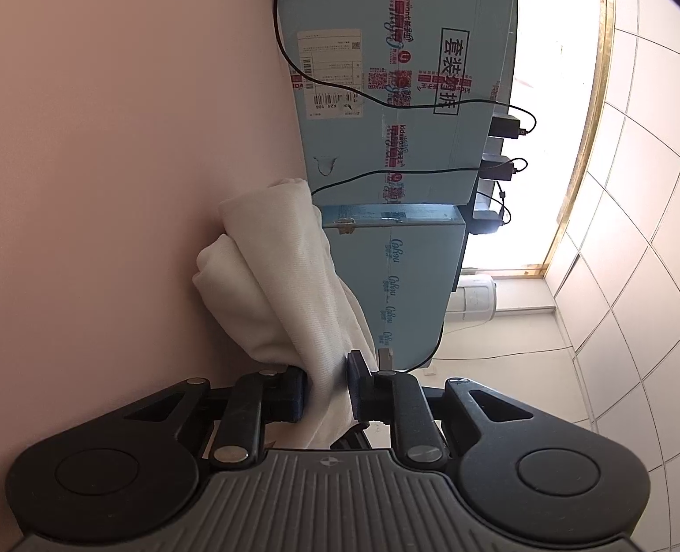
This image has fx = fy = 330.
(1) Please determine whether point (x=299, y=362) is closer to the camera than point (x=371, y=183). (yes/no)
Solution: yes
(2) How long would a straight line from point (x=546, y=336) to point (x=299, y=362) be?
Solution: 3.01 meters
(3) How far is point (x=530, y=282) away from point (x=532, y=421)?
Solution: 3.29 meters
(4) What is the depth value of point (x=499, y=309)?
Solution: 2.63 meters
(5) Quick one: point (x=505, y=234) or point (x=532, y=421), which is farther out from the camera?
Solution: point (x=505, y=234)
